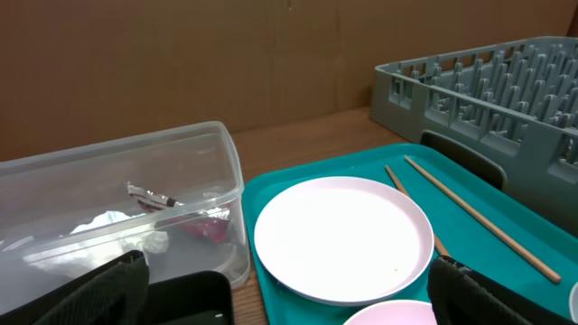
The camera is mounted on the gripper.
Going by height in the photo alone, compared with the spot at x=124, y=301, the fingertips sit higher.
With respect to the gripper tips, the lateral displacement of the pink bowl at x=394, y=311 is 73 millimeters to the right.
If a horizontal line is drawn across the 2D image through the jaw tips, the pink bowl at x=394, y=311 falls below it.
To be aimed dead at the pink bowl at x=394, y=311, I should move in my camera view down.
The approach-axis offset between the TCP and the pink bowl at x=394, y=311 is 66 millimeters.
